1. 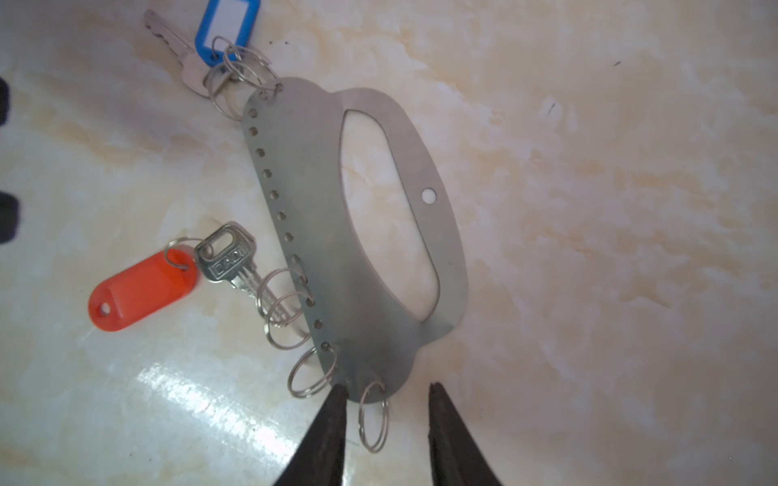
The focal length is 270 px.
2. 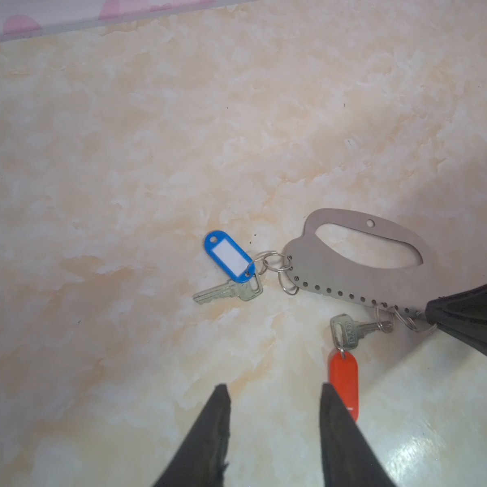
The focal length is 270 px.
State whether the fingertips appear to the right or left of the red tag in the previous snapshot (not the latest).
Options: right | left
right
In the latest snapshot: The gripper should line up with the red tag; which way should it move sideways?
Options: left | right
right
